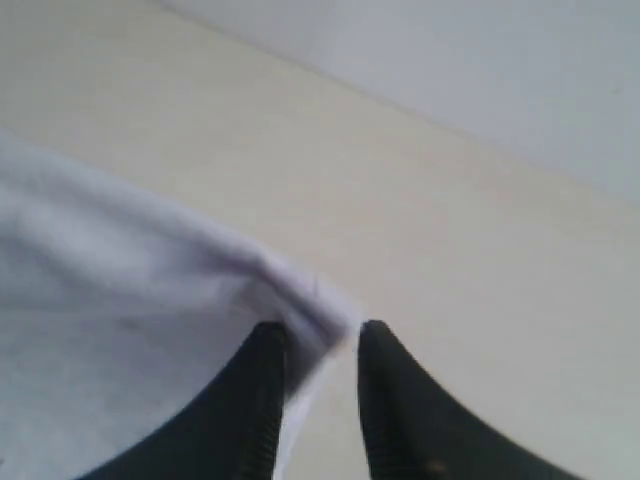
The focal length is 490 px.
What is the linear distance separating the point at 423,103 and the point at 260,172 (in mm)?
132

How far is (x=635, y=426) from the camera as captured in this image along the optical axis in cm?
29.5

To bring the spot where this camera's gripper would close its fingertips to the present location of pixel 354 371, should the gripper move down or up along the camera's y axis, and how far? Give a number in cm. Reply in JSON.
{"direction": "down", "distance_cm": 5.1}

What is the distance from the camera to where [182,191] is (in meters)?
0.31

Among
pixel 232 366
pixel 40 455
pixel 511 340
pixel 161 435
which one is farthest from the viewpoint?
pixel 511 340

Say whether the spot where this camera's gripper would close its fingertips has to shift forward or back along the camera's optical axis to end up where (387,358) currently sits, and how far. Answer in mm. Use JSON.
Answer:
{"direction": "back", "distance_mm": 24}

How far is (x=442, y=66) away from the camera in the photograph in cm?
32.7

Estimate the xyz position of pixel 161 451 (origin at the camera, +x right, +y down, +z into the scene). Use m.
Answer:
(-0.021, 0.031, 0.066)

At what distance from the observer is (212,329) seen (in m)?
0.25

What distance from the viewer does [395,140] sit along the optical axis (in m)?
0.36

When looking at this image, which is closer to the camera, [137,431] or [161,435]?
[161,435]

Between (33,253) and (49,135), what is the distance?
0.302 feet

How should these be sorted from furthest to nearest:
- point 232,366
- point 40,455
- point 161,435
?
point 40,455 → point 232,366 → point 161,435

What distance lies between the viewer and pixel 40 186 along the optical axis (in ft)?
0.91

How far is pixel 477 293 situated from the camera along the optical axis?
31.6 cm

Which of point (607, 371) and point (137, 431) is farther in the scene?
point (607, 371)

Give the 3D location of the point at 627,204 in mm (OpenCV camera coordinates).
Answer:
(229, -13, 369)

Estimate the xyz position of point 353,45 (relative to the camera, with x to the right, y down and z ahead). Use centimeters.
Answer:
(2.4, -12.1, 34.1)

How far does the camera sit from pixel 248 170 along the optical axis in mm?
327

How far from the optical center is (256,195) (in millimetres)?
319

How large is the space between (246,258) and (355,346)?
8.1 cm

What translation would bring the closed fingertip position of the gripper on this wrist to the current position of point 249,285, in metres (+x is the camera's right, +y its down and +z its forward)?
(-0.039, 0.002, 0.150)

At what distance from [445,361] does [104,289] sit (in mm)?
194

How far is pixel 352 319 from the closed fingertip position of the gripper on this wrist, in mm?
171

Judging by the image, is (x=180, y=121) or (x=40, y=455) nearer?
(x=40, y=455)

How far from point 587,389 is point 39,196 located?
1.103ft

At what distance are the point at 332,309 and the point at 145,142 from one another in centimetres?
16.3
